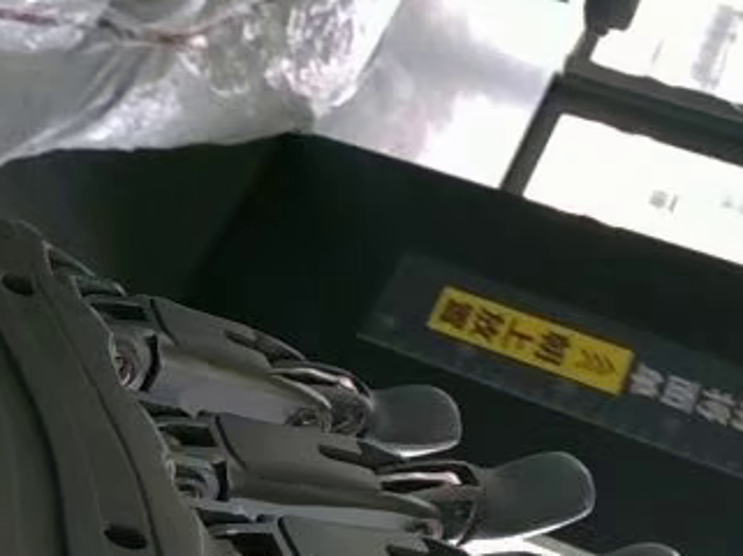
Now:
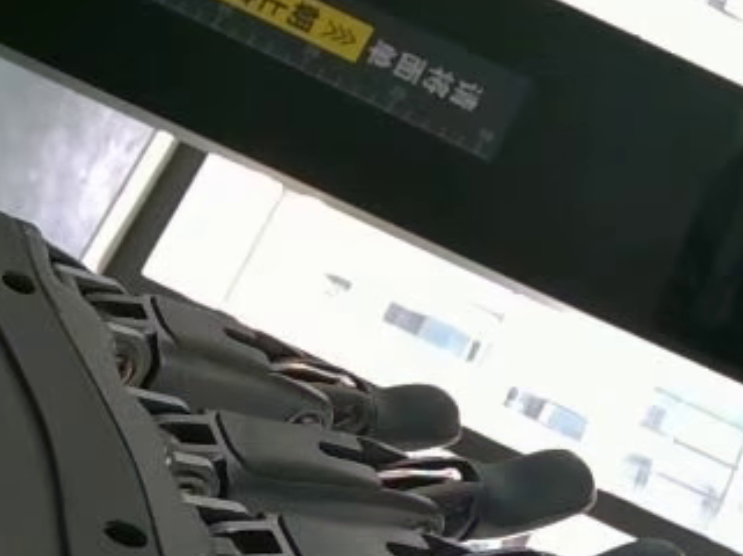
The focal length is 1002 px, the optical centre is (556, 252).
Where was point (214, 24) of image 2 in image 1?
[454, 367]
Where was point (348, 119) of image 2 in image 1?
[616, 461]
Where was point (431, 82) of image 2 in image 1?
[708, 407]
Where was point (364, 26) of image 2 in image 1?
[622, 351]
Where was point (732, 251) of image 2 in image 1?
out of view
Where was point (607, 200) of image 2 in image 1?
out of view
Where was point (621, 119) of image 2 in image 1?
out of view
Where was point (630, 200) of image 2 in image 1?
out of view
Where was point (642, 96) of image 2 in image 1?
out of view
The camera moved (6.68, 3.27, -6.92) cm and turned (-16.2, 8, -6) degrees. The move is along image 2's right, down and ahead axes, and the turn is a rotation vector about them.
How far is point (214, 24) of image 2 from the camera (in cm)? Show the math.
In image 1: (454, 367)
Lens distortion: small
With the camera's turn undone = (454, 367) rotated by (16.2, -8, 6) degrees = (311, 62)
Shift in x = 311 - 214 = 97 px
Pixels from centre = 311 - 556 = -245 px
Depth = (focal length · move right - pixels from centre · move ahead) / shift = (1002 · 6.68 - (-245) · (-6.92)) / 97 = (6693.36 - 1695.4) / 97 = 4997.96 / 97 = 51.5 cm
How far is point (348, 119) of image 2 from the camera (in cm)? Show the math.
In image 1: (616, 461)
Lens distortion: small
With the camera's turn undone = (616, 461) rotated by (16.2, -8, 6) degrees = (468, 172)
Shift in x = 468 - 348 = 120 px
Pixels from centre = 468 - 556 = -88 px
Depth = (focal length · move right - pixels from centre · move ahead) / shift = (1002 · 6.68 - (-88) · (-6.92)) / 120 = (6693.36 - 608.96) / 120 = 6084.4 / 120 = 50.7 cm
